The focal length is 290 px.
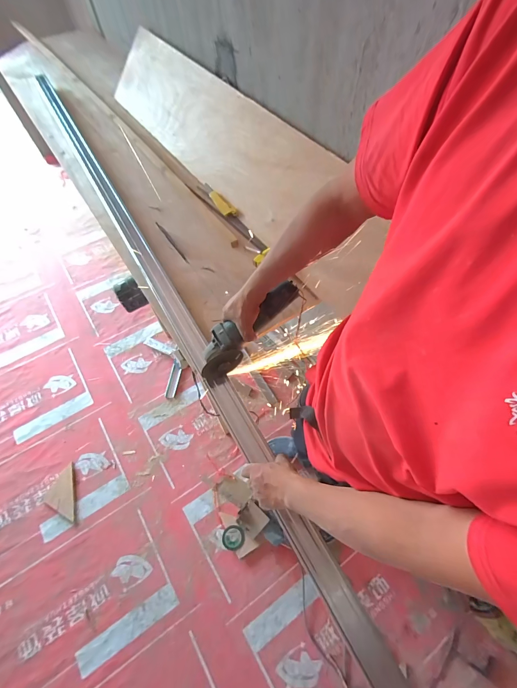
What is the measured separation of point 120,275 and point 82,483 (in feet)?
4.16

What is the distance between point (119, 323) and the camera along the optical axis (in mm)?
1812

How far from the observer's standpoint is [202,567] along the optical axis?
1.14 m

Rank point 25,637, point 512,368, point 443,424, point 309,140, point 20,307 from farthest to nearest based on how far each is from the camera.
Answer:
1. point 20,307
2. point 25,637
3. point 309,140
4. point 443,424
5. point 512,368

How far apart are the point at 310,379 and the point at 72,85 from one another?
6.107 feet

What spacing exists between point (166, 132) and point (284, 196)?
27.46 inches

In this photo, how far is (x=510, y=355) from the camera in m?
0.18

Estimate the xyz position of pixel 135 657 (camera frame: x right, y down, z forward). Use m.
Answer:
(-0.441, 1.138, 1.001)

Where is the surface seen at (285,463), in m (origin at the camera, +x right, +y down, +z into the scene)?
(0.053, 0.229, 0.542)

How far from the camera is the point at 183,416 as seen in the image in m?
1.49

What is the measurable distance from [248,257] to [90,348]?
124.7 centimetres

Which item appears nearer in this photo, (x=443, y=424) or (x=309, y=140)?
(x=443, y=424)

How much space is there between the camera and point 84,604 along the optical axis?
1.08 metres

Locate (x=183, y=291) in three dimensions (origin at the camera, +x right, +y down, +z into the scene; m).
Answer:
(-0.207, -0.142, 0.834)

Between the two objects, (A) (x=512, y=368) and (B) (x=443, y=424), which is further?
(B) (x=443, y=424)

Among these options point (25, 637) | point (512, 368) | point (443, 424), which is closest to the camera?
point (512, 368)

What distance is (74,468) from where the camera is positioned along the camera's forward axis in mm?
1338

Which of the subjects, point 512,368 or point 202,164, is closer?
point 512,368

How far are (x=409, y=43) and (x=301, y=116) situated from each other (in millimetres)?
371

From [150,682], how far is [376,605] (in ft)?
2.83

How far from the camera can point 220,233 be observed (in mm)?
952

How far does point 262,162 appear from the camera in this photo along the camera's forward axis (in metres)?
0.95

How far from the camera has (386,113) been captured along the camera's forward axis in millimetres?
311
